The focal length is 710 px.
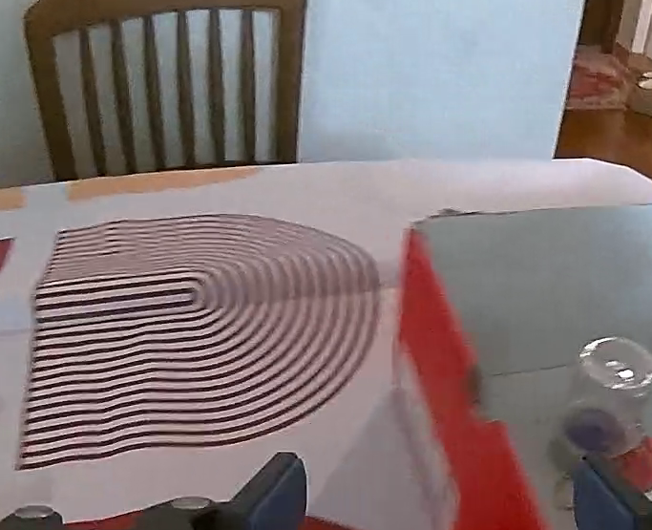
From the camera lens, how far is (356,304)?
1.461ft

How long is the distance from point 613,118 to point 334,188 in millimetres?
2292

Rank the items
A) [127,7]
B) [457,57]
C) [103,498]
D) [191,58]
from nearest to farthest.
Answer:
[103,498]
[127,7]
[191,58]
[457,57]

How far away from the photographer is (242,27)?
1.142 m

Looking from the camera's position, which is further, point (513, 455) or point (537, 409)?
point (537, 409)

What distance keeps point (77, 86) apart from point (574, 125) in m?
1.882

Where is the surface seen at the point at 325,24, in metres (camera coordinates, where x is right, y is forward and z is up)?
(-0.010, 1.183, 0.411)

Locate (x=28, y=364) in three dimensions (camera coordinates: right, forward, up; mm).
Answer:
(-182, 405, -57)

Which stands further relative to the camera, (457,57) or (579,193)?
(457,57)

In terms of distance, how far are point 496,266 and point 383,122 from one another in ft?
3.279

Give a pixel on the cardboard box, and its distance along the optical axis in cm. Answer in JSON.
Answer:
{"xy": [641, 272], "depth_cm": 37.7}

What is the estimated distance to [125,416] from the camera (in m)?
0.373

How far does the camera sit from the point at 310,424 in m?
0.377

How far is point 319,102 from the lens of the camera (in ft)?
4.165

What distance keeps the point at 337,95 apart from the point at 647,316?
0.950m

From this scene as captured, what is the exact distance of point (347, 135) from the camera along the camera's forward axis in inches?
51.99

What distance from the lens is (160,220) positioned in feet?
1.730

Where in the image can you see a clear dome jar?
(607, 396)

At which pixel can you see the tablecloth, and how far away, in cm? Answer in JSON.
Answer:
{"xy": [115, 224], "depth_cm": 51.9}

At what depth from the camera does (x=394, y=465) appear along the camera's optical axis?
356 millimetres
